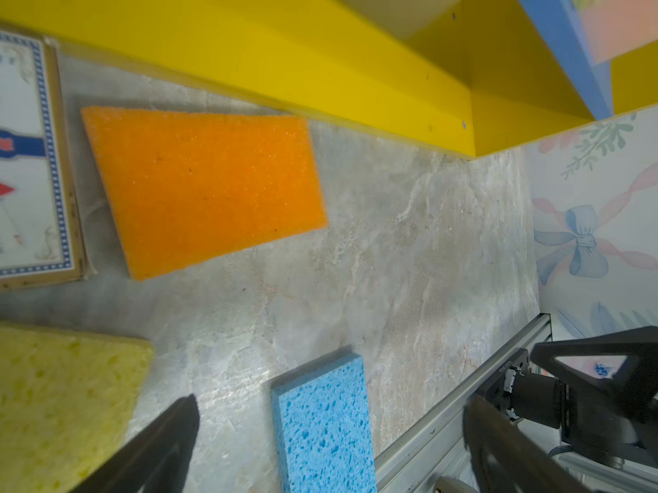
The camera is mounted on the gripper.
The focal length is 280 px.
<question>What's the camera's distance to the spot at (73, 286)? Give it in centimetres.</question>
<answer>12 cm, roughly.</answer>
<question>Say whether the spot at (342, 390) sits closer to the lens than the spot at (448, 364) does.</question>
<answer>yes</answer>
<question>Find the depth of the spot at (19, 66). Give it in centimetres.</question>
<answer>The spot at (19, 66) sits about 10 cm away.</answer>
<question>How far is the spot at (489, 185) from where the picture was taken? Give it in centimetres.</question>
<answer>44 cm from the camera.</answer>
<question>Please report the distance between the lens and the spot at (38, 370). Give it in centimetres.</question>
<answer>Roughly 10 cm.</answer>
